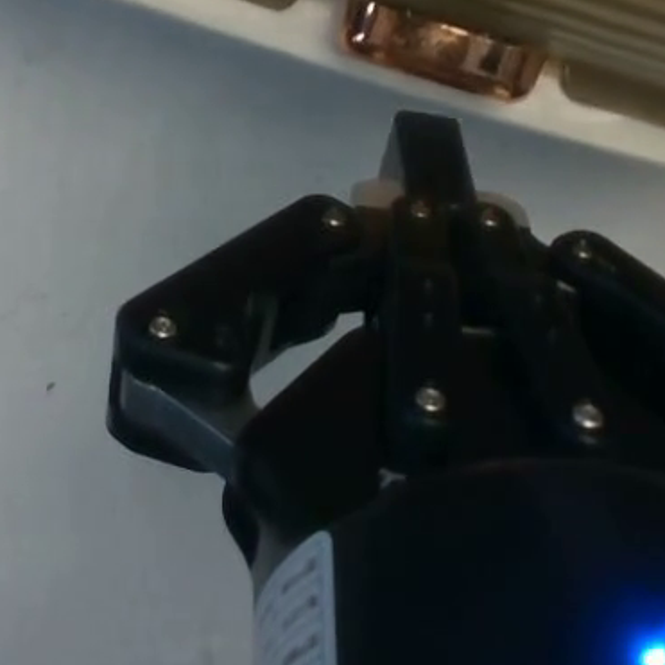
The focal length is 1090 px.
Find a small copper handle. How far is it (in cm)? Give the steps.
Pixel: (441, 49)
Edge pixels: (432, 82), (450, 24)
Size in the image = √((450 − 432)² + (82 − 24)²) = 61 px
Real size ≈ 1.3 cm
Distance from the camera = focal length × real size ÷ size in the image = 1090 × 1.3 ÷ 61 = 23.2 cm
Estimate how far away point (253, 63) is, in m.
0.38
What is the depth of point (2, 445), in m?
0.42
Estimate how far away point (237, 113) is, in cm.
38.2
